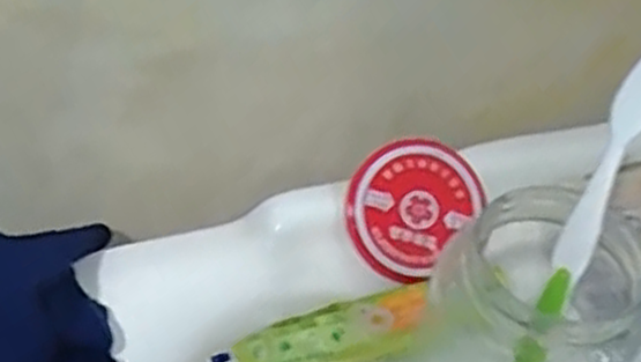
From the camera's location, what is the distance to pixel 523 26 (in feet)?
1.560

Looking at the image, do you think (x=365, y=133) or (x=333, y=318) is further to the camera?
(x=365, y=133)

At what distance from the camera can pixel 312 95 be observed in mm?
461

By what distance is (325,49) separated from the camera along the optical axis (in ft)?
1.470

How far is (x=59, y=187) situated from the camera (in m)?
0.445

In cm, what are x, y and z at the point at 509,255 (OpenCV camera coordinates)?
(9.5, 3.7, 45.8)

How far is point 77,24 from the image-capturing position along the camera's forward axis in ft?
1.332

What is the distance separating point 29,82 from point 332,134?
0.156 meters

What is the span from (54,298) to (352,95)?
187 millimetres

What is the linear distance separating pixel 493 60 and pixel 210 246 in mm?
178

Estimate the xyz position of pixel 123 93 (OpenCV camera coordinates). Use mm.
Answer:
(-95, -42, 432)

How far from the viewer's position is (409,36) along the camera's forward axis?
461 millimetres

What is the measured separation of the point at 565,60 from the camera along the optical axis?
492mm

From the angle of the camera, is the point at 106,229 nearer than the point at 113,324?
No

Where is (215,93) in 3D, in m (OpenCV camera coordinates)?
(-0.052, -0.043, 0.444)

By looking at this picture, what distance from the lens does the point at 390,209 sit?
44.5cm

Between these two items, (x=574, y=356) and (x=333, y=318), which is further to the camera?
(x=333, y=318)

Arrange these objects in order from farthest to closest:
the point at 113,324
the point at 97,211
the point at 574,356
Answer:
1. the point at 97,211
2. the point at 113,324
3. the point at 574,356

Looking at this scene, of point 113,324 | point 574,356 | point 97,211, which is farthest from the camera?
point 97,211

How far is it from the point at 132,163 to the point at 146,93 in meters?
0.039

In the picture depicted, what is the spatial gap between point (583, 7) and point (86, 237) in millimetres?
278

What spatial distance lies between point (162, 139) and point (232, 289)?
0.277 feet

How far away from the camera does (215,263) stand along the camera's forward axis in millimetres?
436
